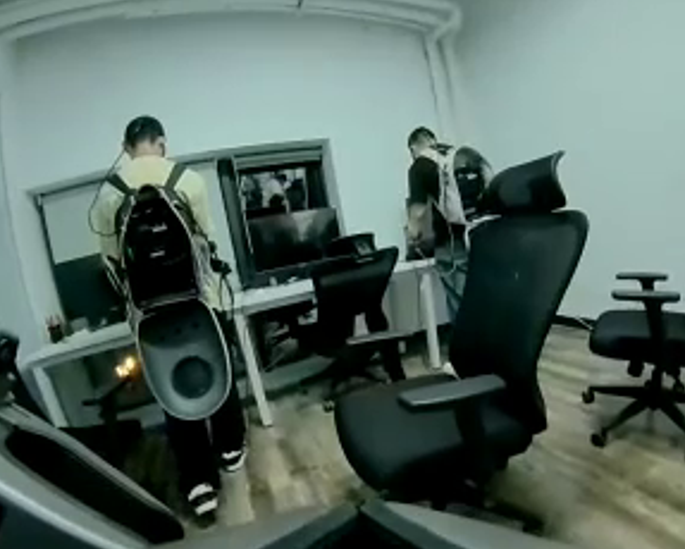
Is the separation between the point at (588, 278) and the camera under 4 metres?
yes
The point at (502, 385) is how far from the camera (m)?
It's roughly 0.709 metres from the lens.
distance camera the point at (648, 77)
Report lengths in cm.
I'd estimate 173.0 centimetres.
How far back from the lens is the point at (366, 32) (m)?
The depth is 2.887 metres.
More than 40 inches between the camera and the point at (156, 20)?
yes
